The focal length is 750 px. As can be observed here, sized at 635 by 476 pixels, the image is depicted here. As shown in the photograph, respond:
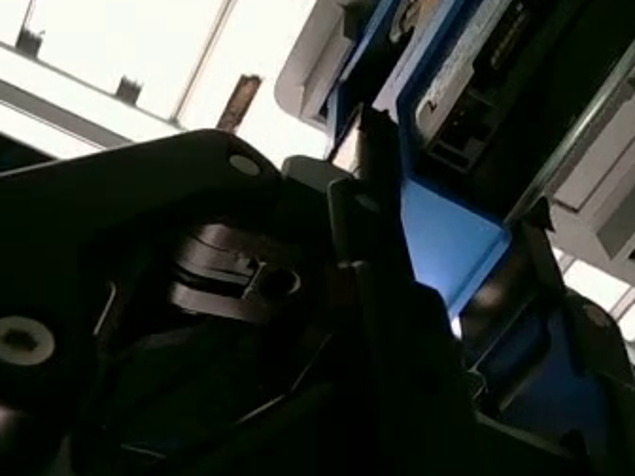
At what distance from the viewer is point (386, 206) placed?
4.54 inches

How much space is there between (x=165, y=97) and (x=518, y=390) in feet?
0.71

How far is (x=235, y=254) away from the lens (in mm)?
105

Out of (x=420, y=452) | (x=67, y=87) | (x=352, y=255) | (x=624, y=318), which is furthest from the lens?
(x=624, y=318)

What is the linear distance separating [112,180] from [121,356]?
0.86 inches

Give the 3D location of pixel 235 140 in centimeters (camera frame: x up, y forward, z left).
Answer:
(1.5, 11.6, 1.2)

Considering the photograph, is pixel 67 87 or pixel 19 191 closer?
pixel 19 191

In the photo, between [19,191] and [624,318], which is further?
[624,318]

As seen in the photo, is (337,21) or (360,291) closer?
(360,291)

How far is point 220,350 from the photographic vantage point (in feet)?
0.34

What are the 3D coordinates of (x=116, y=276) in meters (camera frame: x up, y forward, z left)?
(-0.005, 0.093, 0.024)

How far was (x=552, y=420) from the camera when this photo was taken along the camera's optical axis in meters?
0.10

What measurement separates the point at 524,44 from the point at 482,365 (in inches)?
2.19

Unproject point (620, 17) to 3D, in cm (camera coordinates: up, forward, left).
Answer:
(3.6, 11.8, -5.0)

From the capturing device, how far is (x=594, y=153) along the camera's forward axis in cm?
28.7

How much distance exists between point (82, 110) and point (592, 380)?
251mm

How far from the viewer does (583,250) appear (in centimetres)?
31.4

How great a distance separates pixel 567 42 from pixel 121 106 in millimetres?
215

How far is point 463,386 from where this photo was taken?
0.274ft

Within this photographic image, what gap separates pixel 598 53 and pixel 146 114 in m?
0.21

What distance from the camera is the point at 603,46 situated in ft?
0.39

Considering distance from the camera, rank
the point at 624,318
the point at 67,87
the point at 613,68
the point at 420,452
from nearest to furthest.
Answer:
the point at 420,452 < the point at 613,68 < the point at 67,87 < the point at 624,318

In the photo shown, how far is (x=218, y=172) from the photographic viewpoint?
0.349 feet
